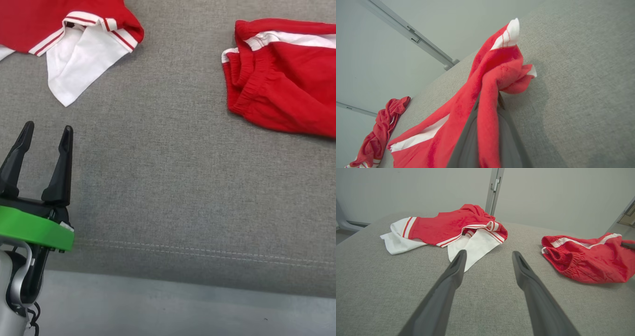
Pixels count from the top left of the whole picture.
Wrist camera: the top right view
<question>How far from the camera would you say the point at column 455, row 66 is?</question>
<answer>Around 326 millimeters.</answer>
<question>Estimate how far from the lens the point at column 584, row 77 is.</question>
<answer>115 millimeters.</answer>
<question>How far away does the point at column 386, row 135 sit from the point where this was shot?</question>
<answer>Roughly 342 millimeters.</answer>
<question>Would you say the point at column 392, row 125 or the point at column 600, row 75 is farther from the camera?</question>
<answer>My answer is the point at column 392, row 125.</answer>
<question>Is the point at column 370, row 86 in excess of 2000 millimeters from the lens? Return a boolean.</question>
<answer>false</answer>
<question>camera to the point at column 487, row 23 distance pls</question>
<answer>Maybe 512 millimeters.</answer>
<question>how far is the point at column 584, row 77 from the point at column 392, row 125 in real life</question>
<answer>My estimate is 500 millimeters.</answer>
